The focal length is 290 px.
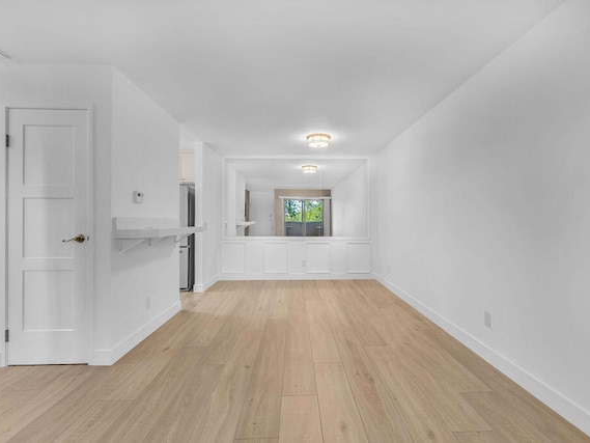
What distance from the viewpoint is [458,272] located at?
274cm

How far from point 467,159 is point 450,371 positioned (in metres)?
1.81

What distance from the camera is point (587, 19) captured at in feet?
5.04

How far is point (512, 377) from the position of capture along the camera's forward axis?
203 centimetres

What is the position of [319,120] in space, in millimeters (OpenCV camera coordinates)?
(318, -1264, 3622)

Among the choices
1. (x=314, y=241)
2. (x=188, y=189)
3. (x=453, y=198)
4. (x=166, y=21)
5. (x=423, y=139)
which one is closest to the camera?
(x=166, y=21)

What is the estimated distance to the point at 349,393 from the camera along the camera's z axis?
1894 mm

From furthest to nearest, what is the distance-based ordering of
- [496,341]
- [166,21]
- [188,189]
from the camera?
[188,189] > [496,341] > [166,21]

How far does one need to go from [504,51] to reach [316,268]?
170 inches

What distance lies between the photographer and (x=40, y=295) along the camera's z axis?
7.82 feet

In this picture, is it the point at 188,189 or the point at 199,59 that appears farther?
the point at 188,189

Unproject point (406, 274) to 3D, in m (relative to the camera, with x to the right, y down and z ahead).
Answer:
(1.58, 0.75, 4.03)

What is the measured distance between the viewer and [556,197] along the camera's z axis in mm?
1713

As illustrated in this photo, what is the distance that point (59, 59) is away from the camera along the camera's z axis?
93.5 inches

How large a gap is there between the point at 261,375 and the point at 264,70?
2.44 m

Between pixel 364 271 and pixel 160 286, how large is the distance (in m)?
3.73

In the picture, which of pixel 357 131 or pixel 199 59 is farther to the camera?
pixel 357 131

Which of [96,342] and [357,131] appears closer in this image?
[96,342]

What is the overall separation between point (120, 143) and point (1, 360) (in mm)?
1971

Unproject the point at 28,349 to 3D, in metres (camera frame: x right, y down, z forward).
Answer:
(-2.14, 1.03, 2.38)

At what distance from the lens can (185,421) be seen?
5.46 feet

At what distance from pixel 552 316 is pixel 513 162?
3.48 ft

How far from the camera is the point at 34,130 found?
2.41 m
